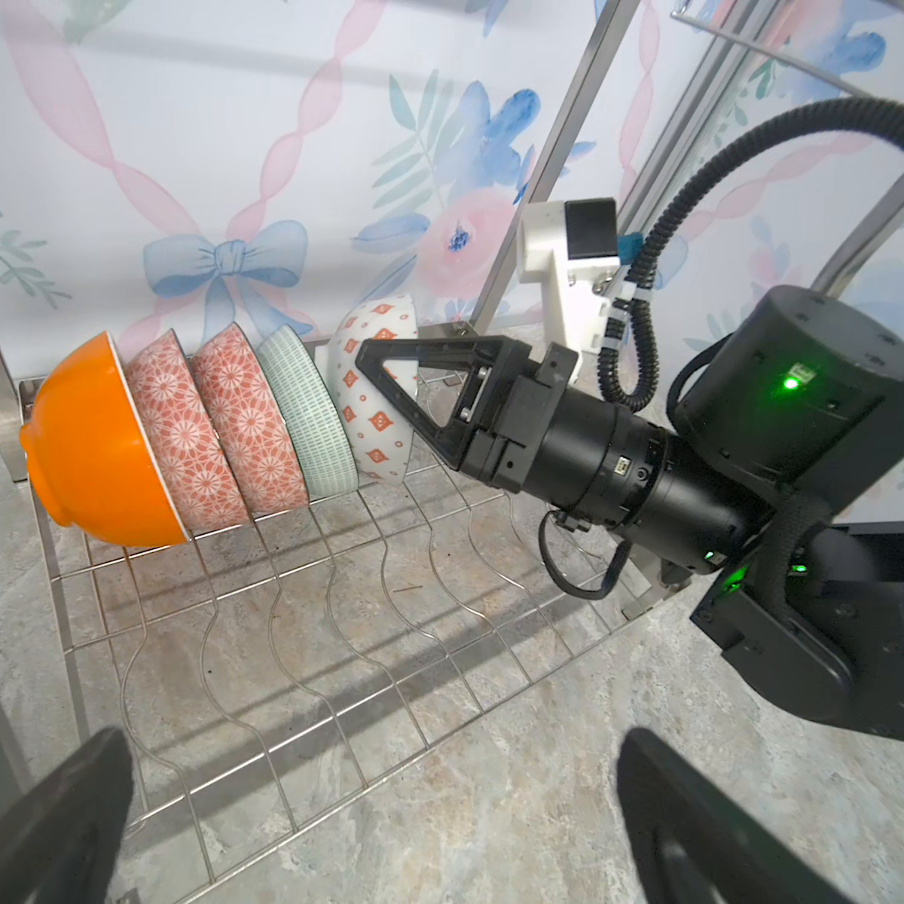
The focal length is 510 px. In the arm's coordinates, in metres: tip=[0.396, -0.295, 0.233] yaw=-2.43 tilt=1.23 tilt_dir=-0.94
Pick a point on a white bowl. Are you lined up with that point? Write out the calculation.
White bowl: pixel (383, 322)
Where the gripper would land if lowered straight down: (279, 892)
Error right in the image ~ 0.017 m
Error up in the image ~ 0.225 m
Image right, in the arm's axes = (cos(yaw), sin(yaw)) = (cos(-2.43), sin(-2.43)) = (-0.757, -0.653)
Image up, in the arm's axes = (-sin(yaw), cos(yaw)) = (0.653, -0.757)
Move = error right * image right + error up * image up = 0.017 * (-0.757, -0.653) + 0.225 * (0.653, -0.757) = (0.134, -0.181) m
Target = tip + move = (0.396, -0.295) + (0.134, -0.181) = (0.530, -0.476) m
Distance to move = sqrt(0.134**2 + (-0.181)**2) = 0.225 m
Lined up (within 0.02 m)? 0.225 >= 0.02, so no
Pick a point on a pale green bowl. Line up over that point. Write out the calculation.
Pale green bowl: pixel (306, 422)
Where the gripper would land if lowered straight down: (279, 892)
Error right in the image ~ -0.017 m (measured in the arm's xy plane; from this camera angle, the point appears right of the landing spot)
Error up in the image ~ 0.188 m
Image right, in the arm's axes = (cos(yaw), sin(yaw)) = (cos(-2.43), sin(-2.43)) = (-0.757, -0.653)
Image up, in the arm's axes = (-sin(yaw), cos(yaw)) = (0.653, -0.757)
Move = error right * image right + error up * image up = -0.017 * (-0.757, -0.653) + 0.188 * (0.653, -0.757) = (0.136, -0.131) m
Target = tip + move = (0.396, -0.295) + (0.136, -0.131) = (0.532, -0.426) m
Distance to move = sqrt(0.136**2 + (-0.131)**2) = 0.189 m
Lined up before moving (within 0.02 m)? 0.189 >= 0.02, so no
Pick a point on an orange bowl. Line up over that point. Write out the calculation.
Orange bowl: pixel (95, 454)
Where the gripper would land if lowered straight down: (279, 892)
Error right in the image ~ -0.114 m
Error up in the image ~ 0.140 m
Image right, in the arm's axes = (cos(yaw), sin(yaw)) = (cos(-2.43), sin(-2.43)) = (-0.757, -0.653)
Image up, in the arm's axes = (-sin(yaw), cos(yaw)) = (0.653, -0.757)
Move = error right * image right + error up * image up = -0.114 * (-0.757, -0.653) + 0.140 * (0.653, -0.757) = (0.178, -0.032) m
Target = tip + move = (0.396, -0.295) + (0.178, -0.032) = (0.574, -0.327) m
Distance to move = sqrt(0.178**2 + (-0.032)**2) = 0.181 m
Lined up before moving (within 0.02 m)? 0.181 >= 0.02, so no
